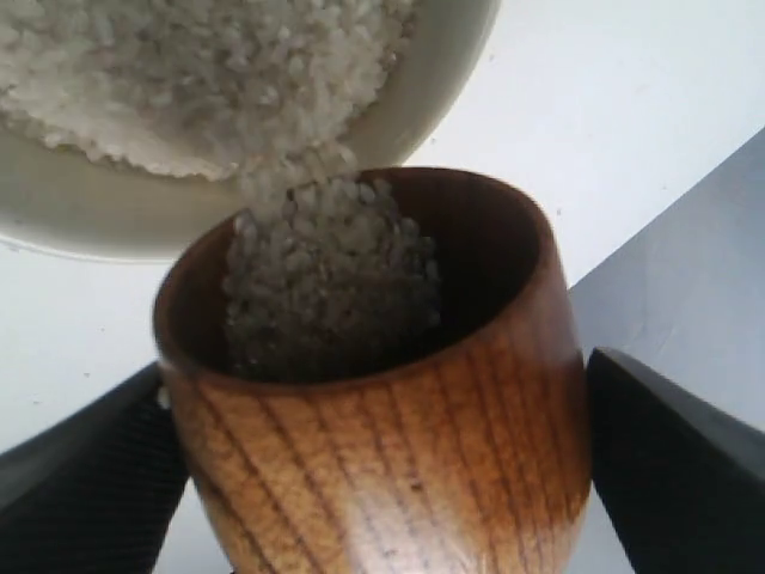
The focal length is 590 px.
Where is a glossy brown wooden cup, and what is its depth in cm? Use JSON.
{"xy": [396, 443], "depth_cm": 7.5}
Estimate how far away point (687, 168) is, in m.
0.337
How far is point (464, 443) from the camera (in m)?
0.078
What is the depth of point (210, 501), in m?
0.088
